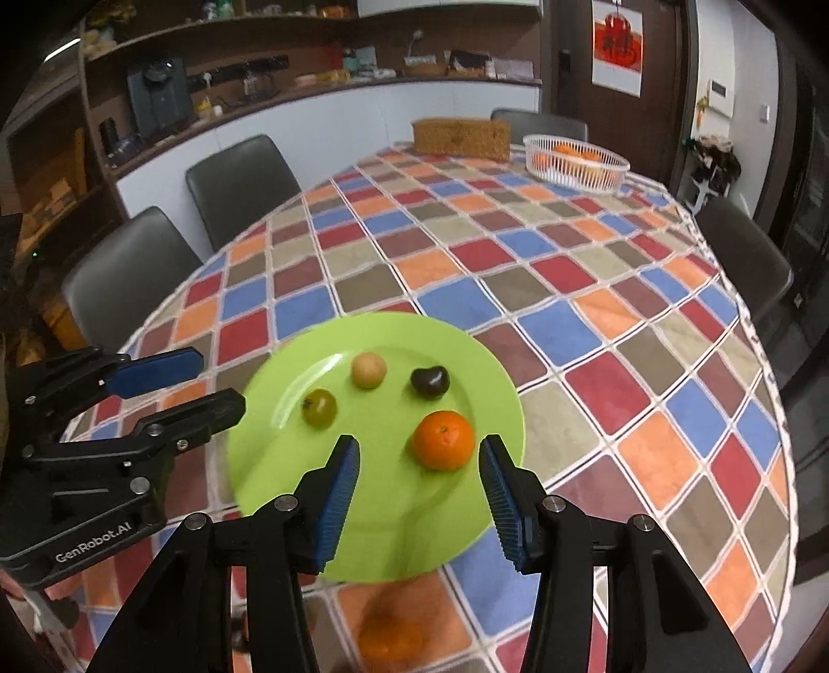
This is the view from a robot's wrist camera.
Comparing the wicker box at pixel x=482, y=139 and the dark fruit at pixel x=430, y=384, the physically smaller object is the dark fruit.
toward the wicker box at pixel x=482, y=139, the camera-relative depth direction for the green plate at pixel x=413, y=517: farther
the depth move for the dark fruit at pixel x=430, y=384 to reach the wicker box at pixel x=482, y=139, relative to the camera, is farther
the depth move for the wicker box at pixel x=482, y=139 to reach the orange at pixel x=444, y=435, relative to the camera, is closer
